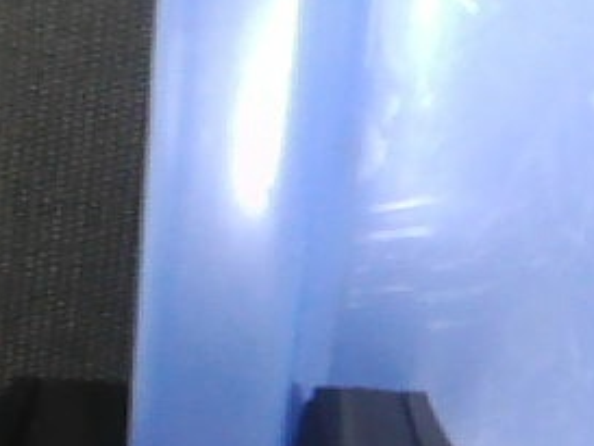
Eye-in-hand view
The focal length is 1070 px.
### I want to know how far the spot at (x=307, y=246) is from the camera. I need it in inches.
~5 inches

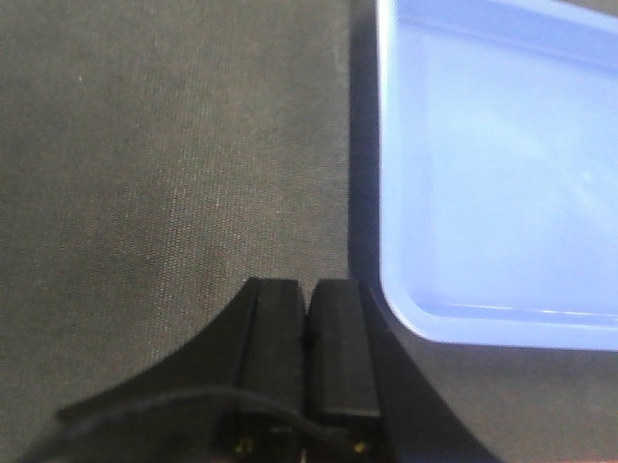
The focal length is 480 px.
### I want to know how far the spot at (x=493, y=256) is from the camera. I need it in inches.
~13 inches

